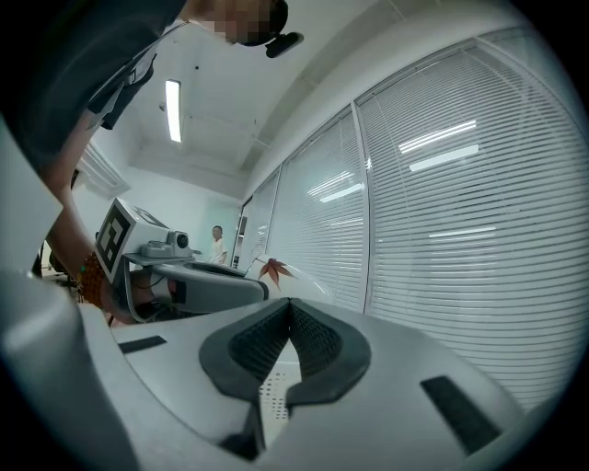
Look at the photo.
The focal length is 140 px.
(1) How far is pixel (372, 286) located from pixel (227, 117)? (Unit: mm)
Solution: 3178 mm
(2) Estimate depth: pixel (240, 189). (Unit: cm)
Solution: 346 cm
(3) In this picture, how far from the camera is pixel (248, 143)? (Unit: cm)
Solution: 257 cm
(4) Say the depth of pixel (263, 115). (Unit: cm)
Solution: 192 cm
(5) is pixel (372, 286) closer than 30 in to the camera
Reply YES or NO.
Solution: YES
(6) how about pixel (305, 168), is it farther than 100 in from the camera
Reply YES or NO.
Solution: NO
